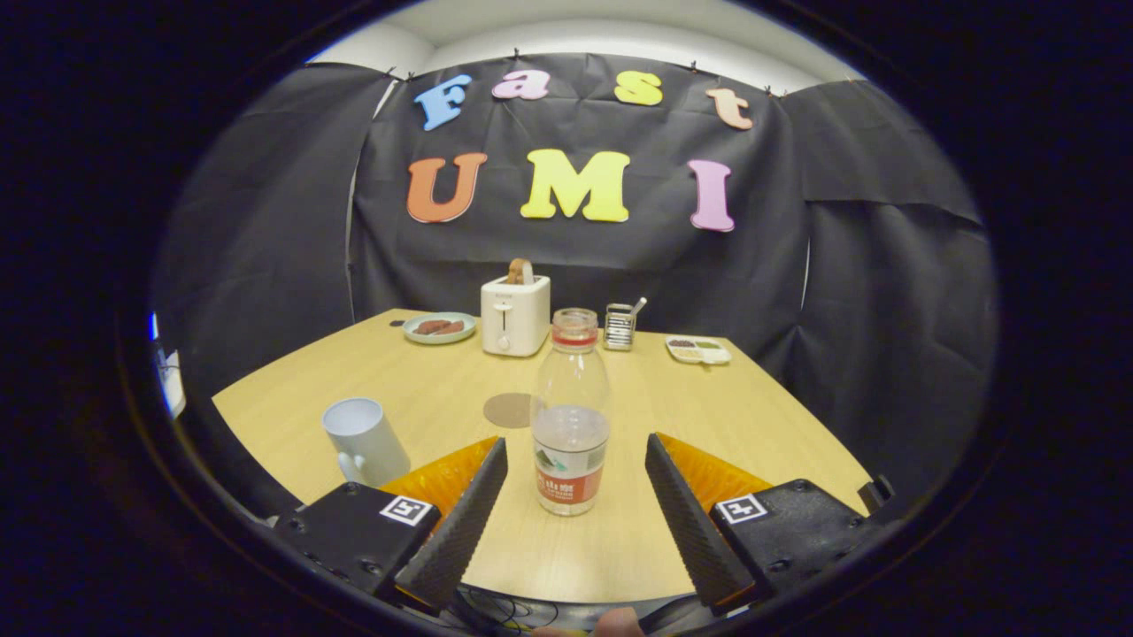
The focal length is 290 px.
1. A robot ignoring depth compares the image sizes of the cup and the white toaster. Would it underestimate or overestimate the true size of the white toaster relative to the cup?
underestimate
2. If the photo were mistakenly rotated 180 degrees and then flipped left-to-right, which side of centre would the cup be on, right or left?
left
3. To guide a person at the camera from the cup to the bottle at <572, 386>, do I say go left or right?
right
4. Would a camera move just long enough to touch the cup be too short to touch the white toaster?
yes
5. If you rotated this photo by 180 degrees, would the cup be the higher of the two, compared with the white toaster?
yes
